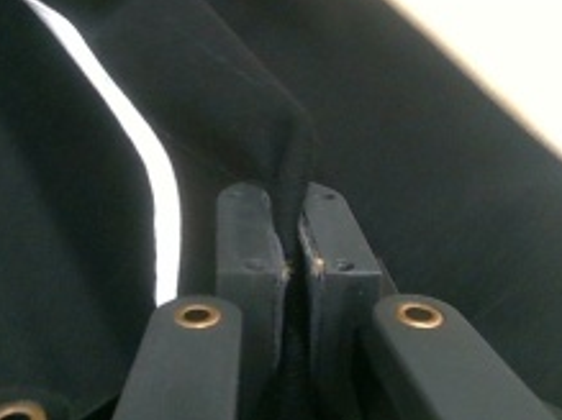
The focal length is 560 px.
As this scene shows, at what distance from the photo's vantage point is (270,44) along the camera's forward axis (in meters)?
0.230

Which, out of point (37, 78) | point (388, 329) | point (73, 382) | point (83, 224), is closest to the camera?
point (388, 329)

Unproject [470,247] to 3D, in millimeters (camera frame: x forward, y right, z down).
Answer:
(190, 61, 12)

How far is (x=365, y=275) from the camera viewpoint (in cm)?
8.0

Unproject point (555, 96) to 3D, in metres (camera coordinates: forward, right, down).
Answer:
(0.245, 0.114, -0.048)

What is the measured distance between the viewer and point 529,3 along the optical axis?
27.5cm

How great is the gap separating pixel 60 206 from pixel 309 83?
10.6cm

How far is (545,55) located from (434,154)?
3.72 inches

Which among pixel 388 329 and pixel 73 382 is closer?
pixel 388 329

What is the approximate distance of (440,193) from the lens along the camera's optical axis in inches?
7.78

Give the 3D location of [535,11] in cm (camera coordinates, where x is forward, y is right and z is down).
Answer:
(27.3, 11.9, -9.4)

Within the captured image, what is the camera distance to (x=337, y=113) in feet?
0.704

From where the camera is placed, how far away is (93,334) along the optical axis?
161 mm

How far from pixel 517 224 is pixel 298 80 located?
9.5cm

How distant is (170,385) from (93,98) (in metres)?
0.168

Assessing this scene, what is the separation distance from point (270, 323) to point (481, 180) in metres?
0.142

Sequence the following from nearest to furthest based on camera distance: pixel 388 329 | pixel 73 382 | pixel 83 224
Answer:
1. pixel 388 329
2. pixel 73 382
3. pixel 83 224

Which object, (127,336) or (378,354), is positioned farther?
(127,336)

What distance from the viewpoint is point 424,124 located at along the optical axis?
0.213m

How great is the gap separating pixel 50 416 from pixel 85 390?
9.9 cm

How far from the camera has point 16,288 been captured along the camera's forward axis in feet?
0.548

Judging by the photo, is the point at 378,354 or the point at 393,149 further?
the point at 393,149

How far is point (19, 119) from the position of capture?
0.655 feet
